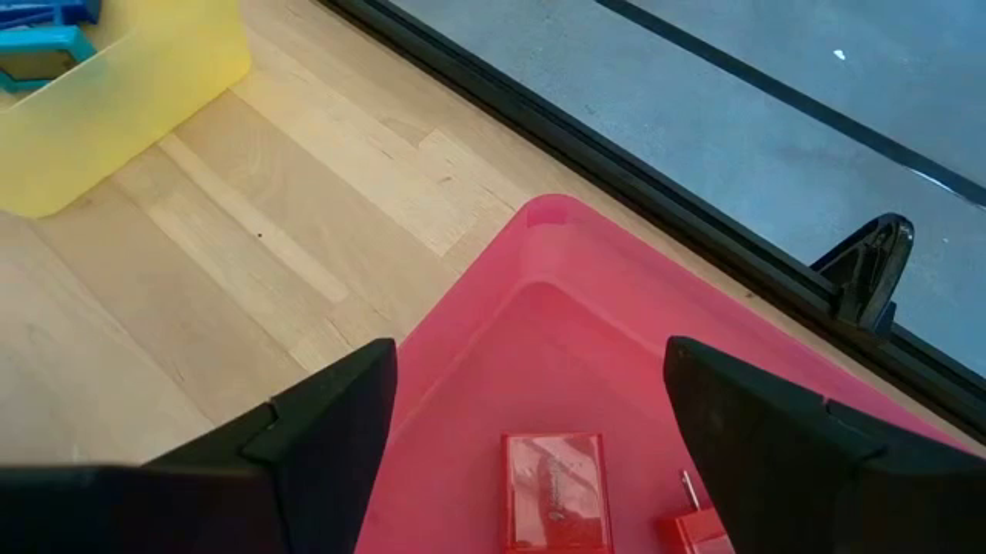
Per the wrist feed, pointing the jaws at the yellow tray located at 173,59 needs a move up.
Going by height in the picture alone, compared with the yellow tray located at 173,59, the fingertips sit lower.
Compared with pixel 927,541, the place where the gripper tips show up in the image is higher.
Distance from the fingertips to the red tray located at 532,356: 15.7 cm.
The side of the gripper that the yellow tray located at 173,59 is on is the left.
